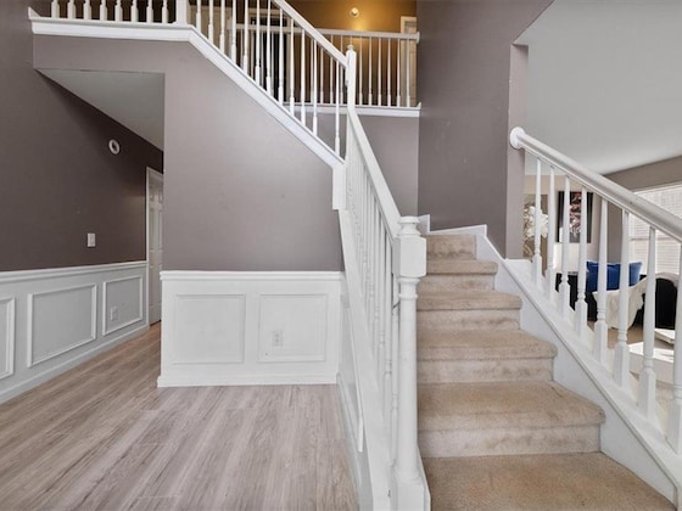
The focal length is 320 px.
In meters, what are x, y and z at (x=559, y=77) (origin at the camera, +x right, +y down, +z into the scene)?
(1.56, -1.28, 2.39)

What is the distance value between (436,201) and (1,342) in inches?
134

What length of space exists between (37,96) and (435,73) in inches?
127

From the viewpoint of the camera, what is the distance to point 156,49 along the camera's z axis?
234cm

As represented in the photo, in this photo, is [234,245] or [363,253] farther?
[234,245]

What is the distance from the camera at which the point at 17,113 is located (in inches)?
82.9

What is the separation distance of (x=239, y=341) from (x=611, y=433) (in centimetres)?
211

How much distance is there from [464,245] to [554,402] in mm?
1105

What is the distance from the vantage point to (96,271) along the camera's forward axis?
287 centimetres

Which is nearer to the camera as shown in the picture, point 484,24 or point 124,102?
point 484,24

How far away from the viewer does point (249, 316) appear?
2.40 meters

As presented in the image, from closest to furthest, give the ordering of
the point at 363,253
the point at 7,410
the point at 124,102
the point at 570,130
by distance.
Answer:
the point at 363,253 → the point at 7,410 → the point at 124,102 → the point at 570,130

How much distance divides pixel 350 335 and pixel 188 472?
985mm

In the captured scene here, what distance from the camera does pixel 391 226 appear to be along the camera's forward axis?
101 centimetres

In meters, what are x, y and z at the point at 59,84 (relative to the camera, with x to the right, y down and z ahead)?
(-2.26, -1.37, 2.45)

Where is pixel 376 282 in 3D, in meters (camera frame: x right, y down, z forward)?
(0.13, 0.10, 1.22)

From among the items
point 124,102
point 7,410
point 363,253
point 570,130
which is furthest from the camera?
point 570,130

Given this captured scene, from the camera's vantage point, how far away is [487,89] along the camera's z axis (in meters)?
2.14

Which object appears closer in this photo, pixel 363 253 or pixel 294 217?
pixel 363 253

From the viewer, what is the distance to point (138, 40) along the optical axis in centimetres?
232

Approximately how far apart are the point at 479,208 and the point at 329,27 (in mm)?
4259

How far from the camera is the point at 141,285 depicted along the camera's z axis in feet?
11.9

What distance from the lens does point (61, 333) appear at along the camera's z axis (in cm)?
247
